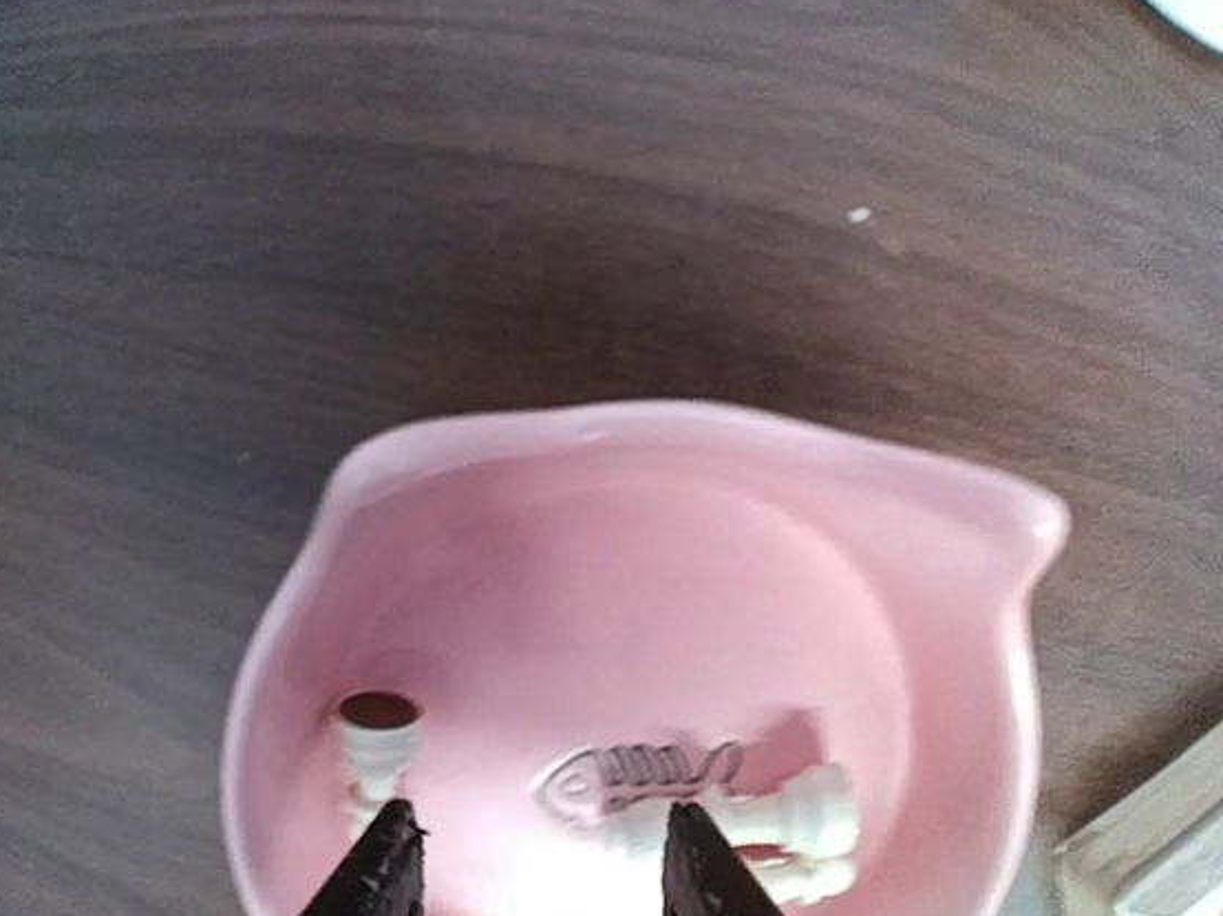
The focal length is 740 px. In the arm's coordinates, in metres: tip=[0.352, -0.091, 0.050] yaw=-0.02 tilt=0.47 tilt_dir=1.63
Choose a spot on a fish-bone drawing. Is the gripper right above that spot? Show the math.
Fish-bone drawing: at (632, 773)
Where the gripper would land: (552, 757)
Gap right in the picture ≈ 0.015 m
Gap up in the picture ≈ -0.002 m
Picture right, in the arm's axes = (cos(yaw), sin(yaw)) = (cos(-0.02), sin(-0.02)) = (1.000, -0.020)
Picture up, in the arm's axes = (-sin(yaw), cos(yaw)) = (0.020, 1.000)
Move = gap right × picture right + gap up × picture up = 0.015 × (1.000, -0.020) + (-0.002) × (0.020, 1.000) = (0.015, -0.002) m
New position = tip + move = (0.352, -0.091) + (0.015, -0.002) = (0.367, -0.093) m
Length of the move = √(0.015² + (-0.002)²) = 0.015 m
Lined up (within 0.02 m)? 0.015 < 0.02, so yes
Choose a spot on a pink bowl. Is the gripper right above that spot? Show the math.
Pink bowl: at (959, 541)
Where the gripper would land: (552, 757)
Gap right in the picture ≈ 0.055 m
Gap up in the picture ≈ 0.041 m
Picture right, in the arm's axes = (cos(yaw), sin(yaw)) = (cos(-0.02), sin(-0.02)) = (1.000, -0.020)
Picture up, in the arm's axes = (-sin(yaw), cos(yaw)) = (0.020, 1.000)
Move = gap right × picture right + gap up × picture up = 0.055 × (1.000, -0.020) + 0.041 × (0.020, 1.000) = (0.056, 0.040) m
New position = tip + move = (0.352, -0.091) + (0.056, 0.040) = (0.408, -0.051) m
Length of the move = √(0.056² + 0.040²) = 0.069 m
Lined up (within 0.02 m)? 0.069 ≥ 0.02, so no
